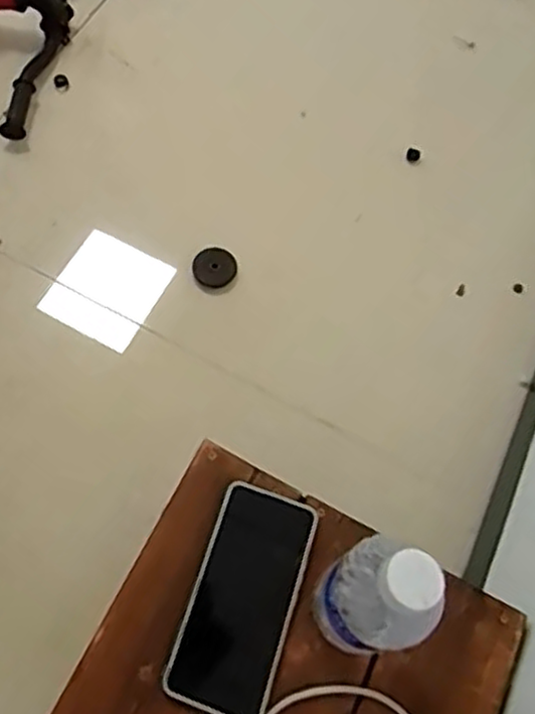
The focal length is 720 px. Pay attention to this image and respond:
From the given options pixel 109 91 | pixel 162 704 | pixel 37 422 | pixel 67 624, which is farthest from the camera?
pixel 109 91

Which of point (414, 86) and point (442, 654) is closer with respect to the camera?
point (442, 654)

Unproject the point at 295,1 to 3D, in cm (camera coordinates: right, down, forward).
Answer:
(4.6, -57.3, 110.6)

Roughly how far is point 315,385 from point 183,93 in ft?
1.591

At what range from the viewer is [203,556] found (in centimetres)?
61.4

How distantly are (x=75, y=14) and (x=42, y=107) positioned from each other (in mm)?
182

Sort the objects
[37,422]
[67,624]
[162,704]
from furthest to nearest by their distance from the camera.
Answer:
[37,422], [67,624], [162,704]

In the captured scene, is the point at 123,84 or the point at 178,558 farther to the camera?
the point at 123,84

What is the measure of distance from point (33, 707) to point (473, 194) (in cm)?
78.9

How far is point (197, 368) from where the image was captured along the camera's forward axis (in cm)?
86.2

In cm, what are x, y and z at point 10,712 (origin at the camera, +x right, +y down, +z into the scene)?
(-24.8, 33.6, 71.9)

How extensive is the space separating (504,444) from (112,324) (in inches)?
18.74

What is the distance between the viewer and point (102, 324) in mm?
877

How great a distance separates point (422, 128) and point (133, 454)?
0.594m

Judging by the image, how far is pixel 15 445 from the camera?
0.846 m

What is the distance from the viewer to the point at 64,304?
87.9cm

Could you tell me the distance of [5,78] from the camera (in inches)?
40.16

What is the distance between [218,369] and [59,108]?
464 mm

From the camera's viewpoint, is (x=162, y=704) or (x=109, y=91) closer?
(x=162, y=704)

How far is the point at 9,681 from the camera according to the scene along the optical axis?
73.4 centimetres

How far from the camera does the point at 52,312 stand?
87.8 centimetres

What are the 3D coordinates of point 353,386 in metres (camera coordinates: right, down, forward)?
(0.101, 0.032, 0.880)

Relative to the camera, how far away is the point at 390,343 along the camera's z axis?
91.8 centimetres
